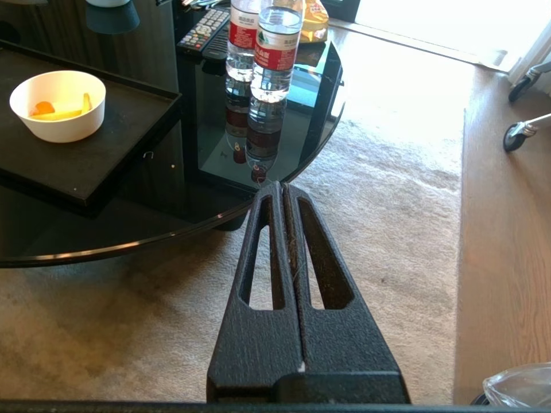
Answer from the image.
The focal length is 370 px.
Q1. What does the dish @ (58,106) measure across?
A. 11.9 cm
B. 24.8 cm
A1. A.

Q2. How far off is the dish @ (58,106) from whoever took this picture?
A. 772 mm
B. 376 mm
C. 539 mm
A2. C.

